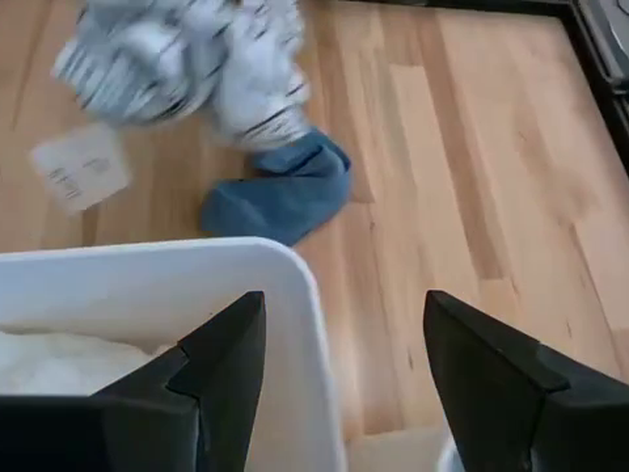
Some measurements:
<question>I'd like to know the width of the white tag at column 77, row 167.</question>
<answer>That'd be about 7.5 centimeters.</answer>
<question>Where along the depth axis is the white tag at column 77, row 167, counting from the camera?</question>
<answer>39.2 centimeters.</answer>
